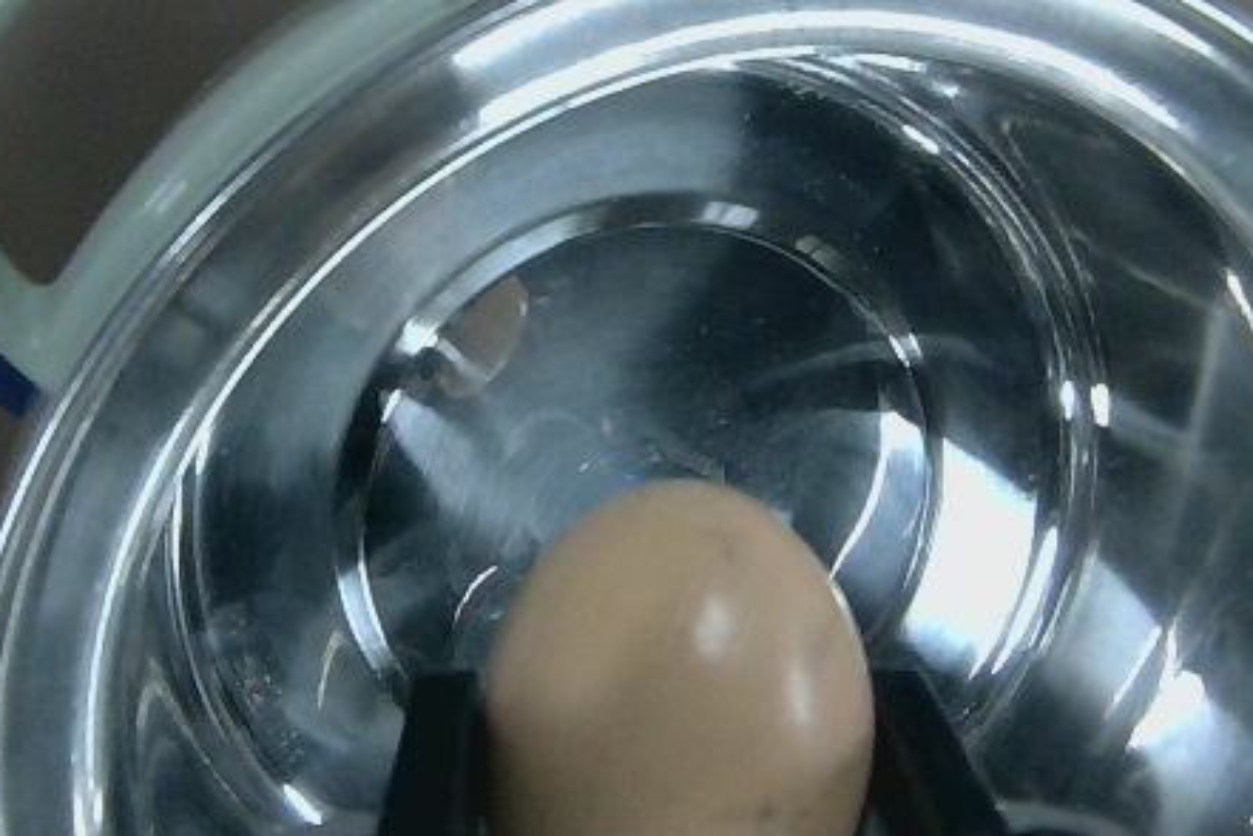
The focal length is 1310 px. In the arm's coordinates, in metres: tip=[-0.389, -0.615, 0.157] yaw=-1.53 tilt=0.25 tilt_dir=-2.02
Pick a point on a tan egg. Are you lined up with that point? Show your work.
Tan egg: pixel (683, 712)
Going straight down, the gripper lands at: (663, 746)
Gap right in the image ≈ -0.005 m
Gap up in the image ≈ 0.019 m
Image right, in the arm's axes = (cos(yaw), sin(yaw)) = (cos(-1.53), sin(-1.53)) = (0.041, -0.999)
Image up, in the arm's axes = (-sin(yaw), cos(yaw)) = (0.999, 0.041)
Move = gap right * image right + gap up * image up = -0.005 * (0.041, -0.999) + 0.019 * (0.999, 0.041) = (0.019, 0.006) m
New position = tip + move = (-0.389, -0.615) + (0.019, 0.006) = (-0.370, -0.609) m
Length of the move = sqrt(0.019^2 + 0.006^2) = 0.01992 m
Lined up (within 0.02 m)? 0.01992 < 0.02, so yes
